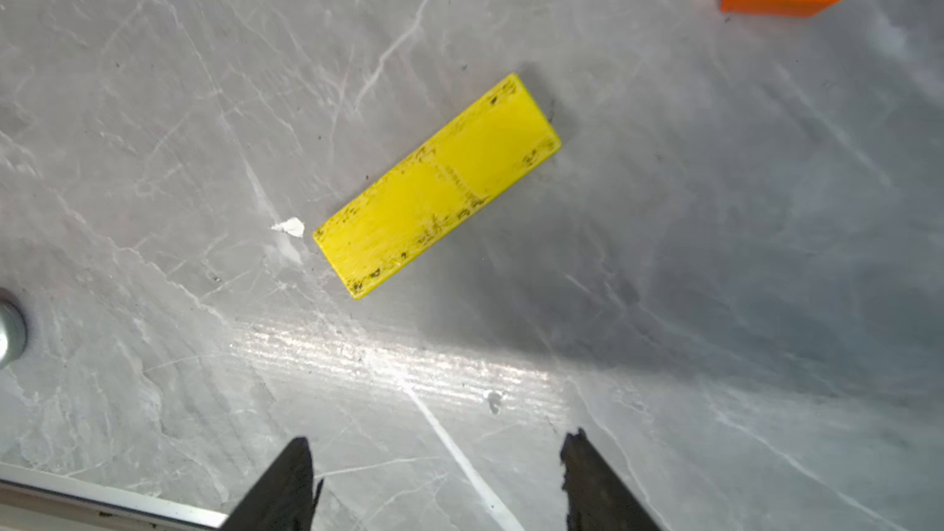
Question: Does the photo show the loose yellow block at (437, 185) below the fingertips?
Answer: No.

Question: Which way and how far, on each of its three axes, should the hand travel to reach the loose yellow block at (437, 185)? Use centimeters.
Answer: The displacement from the fingertips to the loose yellow block at (437, 185) in the end-effector frame is 0 cm to the left, 3 cm up and 7 cm forward.

